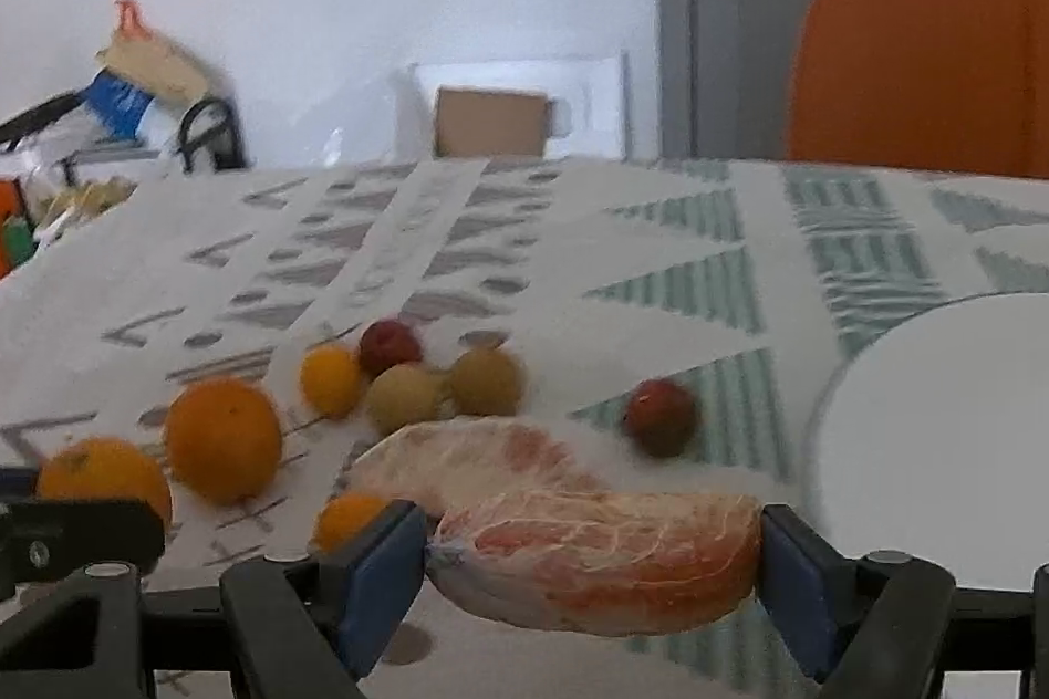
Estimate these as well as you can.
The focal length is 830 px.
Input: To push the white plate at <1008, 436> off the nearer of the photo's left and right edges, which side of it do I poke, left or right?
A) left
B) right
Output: A)
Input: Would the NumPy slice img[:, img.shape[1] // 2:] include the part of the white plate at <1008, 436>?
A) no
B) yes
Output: B)
